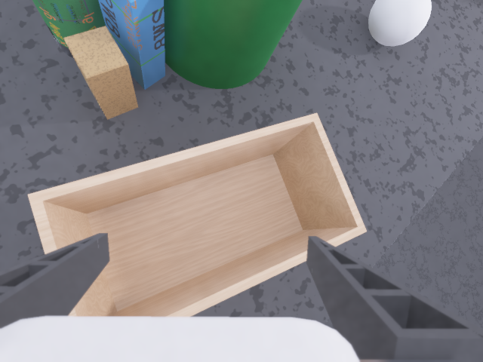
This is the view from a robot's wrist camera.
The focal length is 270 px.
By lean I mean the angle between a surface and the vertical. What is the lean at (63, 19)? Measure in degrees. 0
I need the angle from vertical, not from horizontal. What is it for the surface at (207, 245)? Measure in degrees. 90
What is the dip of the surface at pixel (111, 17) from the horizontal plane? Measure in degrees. 90
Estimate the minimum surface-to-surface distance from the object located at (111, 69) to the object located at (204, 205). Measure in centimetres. 7.3
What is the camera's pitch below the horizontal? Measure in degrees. 71
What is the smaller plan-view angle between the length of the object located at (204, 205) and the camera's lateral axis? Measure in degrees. 21
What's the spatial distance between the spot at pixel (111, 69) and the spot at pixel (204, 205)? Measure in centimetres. 13.2
